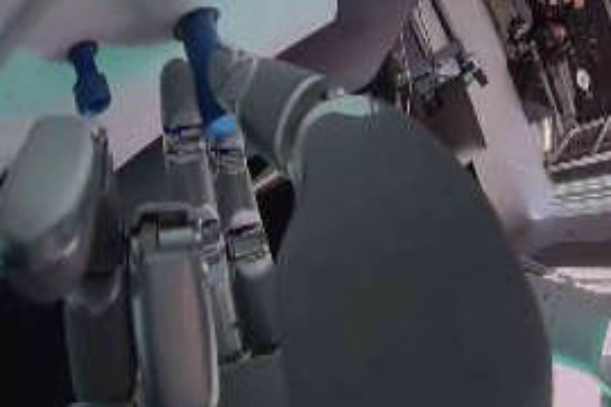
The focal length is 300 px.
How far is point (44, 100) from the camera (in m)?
0.102
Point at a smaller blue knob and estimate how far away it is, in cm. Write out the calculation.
Pixel: (91, 89)
Opposite edges: (84, 41), (94, 113)
Apparent size = √((94 - 84)² + (113 - 41)²) = 73 px
Real size ≈ 2.3 cm
Depth = focal length × real size / apparent size = 300 × 2.3 / 73 = 9.5 cm
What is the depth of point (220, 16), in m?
0.139
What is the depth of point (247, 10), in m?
0.151
